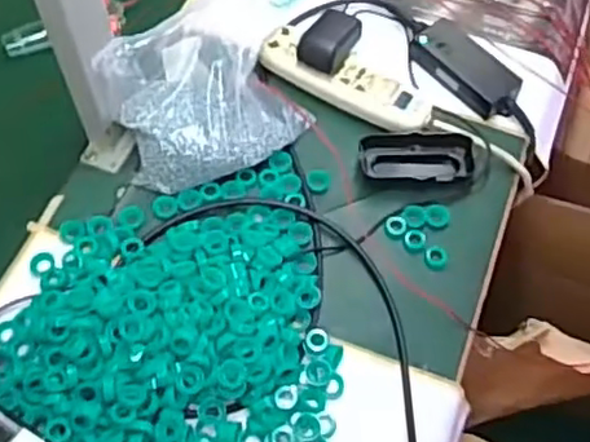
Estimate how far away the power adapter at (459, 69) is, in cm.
82.8
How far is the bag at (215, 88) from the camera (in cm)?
74.2
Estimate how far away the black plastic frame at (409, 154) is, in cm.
77.2
